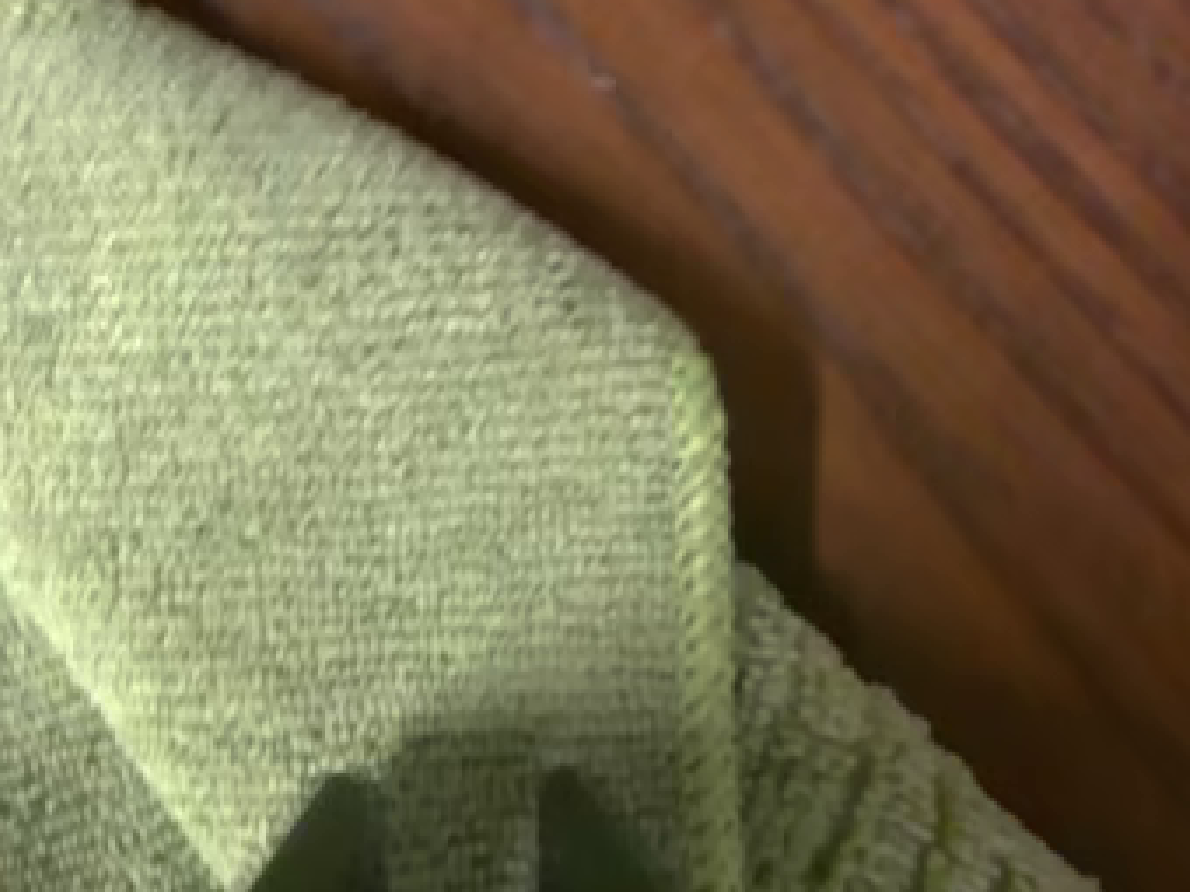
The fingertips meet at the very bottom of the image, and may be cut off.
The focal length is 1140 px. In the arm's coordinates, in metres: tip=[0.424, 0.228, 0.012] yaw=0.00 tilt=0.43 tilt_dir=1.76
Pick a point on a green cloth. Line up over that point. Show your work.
Green cloth: at (15, 463)
Going straight down, the gripper lands at: (435, 856)
Gap right in the image ≈ -0.036 m
Gap up in the image ≈ 0.033 m
Image right, in the arm's axes = (cos(yaw), sin(yaw)) = (cos(0.00), sin(0.00)) = (1.000, 0.000)
Image up, in the arm's axes = (-sin(yaw), cos(yaw)) = (0.000, 1.000)
Move = gap right * image right + gap up * image up = -0.036 * (1.000, 0.000) + 0.033 * (0.000, 1.000) = (-0.036, 0.033) m
New position = tip + move = (0.424, 0.228) + (-0.036, 0.033) = (0.388, 0.261) m
Distance to move = sqrt((-0.036)^2 + 0.033^2) = 0.049 m
Lined up to begin with (within 0.02 m)? 0.049 >= 0.02, so no
